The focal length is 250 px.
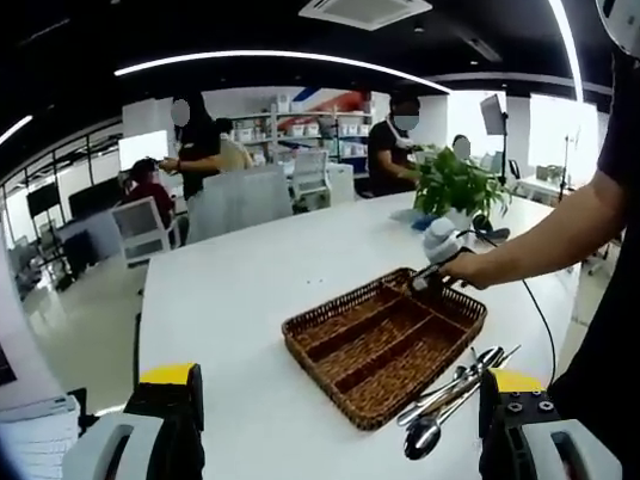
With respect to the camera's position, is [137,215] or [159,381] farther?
[137,215]

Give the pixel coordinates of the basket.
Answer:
(386, 344)

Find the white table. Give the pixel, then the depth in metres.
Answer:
(246, 297), 0.631 metres

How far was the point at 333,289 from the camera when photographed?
0.642 metres

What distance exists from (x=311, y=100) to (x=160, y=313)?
5193 mm

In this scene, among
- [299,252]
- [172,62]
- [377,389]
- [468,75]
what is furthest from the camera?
[468,75]

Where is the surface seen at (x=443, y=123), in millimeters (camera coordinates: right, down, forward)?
(2916, -2861, 5113)

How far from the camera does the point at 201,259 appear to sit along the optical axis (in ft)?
2.847

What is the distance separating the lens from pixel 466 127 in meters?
4.619

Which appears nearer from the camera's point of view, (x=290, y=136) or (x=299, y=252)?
(x=299, y=252)

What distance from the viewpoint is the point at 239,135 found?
13.982 feet

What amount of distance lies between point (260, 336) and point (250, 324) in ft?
0.165

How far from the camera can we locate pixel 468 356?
379 mm

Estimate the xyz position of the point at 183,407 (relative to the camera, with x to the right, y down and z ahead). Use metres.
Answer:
(-0.052, 0.060, 0.068)

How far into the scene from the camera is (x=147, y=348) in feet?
1.443

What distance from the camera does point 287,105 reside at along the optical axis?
4.583 metres

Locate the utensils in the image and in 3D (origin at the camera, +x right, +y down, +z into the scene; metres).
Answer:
(450, 398), at (0.204, 0.255, 0.306)

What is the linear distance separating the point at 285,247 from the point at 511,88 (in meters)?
5.962

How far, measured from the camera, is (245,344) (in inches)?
18.49

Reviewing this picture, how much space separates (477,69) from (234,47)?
4606 millimetres
